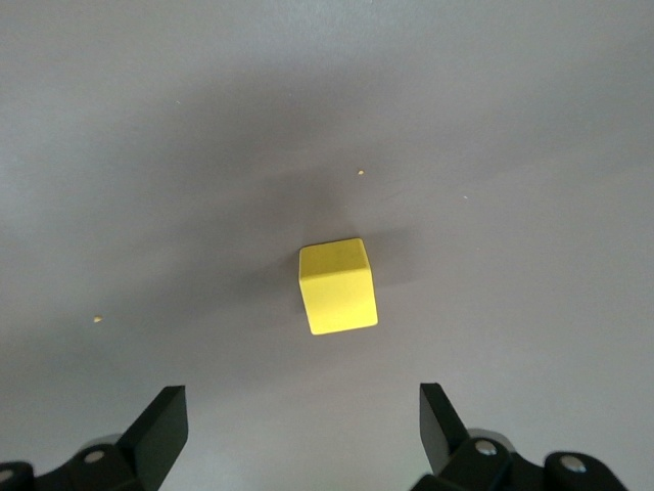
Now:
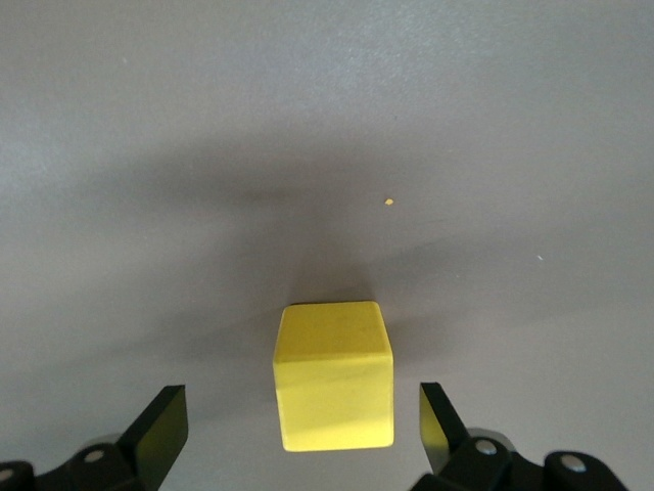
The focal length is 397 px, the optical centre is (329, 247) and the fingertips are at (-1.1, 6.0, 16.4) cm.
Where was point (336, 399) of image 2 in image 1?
[340, 299]
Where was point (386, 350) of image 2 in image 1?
[367, 267]
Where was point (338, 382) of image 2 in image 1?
[340, 289]
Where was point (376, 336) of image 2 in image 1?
[360, 259]
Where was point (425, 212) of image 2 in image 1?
[385, 176]
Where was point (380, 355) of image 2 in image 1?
[363, 270]
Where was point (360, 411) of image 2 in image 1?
[355, 305]
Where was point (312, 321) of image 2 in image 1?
[319, 255]
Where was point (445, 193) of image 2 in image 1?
[397, 163]
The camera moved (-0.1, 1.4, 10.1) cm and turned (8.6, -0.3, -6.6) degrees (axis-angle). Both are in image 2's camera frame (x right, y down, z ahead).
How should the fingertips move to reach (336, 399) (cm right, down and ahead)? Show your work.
In image 1: (340, 299)
Lens distortion: small
Corrected for the turn = (340, 299) rotated by (-8.6, 0.3, 6.6) degrees = (333, 362)
Disparity in y = 362 - 399 = -37 px
Pixels from centre = 362 - 247 = 115 px
Depth = (focal length × move down - pixels from centre × move ahead) / disparity = (397 × 1.4 - 115 × 10.1) / (-37) = (555.8 - 1161.5) / (-37) = -605.7 / (-37) = 16.4 cm
Right of the camera = (x - centre x) × depth / focal length = (336 - 329) × 16.4 / 397 = 0.3 cm
Down from the camera = (y - centre y) × depth / focal length = (399 - 247) × 16.4 / 397 = 6.3 cm
From the fingertips = (right, down, depth) - fingertips = (0.3, 6.3, 16.4) - (-1.1, 6.0, 16.4) = (1.4, 0.3, 0.0) cm
Is that point where the fingertips would close? yes
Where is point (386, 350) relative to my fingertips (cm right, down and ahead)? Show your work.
In image 1: (367, 267)
Lens distortion: small, but there's too little parallax to triangulate reliably
Estimated depth ≈ 16.2 cm
Right of the camera = (x - centre x) × depth / focal length = (386 - 329) × 16.2 / 397 = 2.3 cm
Down from the camera = (y - centre y) × depth / focal length = (350 - 247) × 16.2 / 397 = 4.2 cm
From the fingertips = (right, down, depth) - fingertips = (2.3, 4.2, 16.2) - (-1.1, 6.0, 16.4) = (3.4, -1.8, -0.2) cm
Is that point where the fingertips would close? maybe
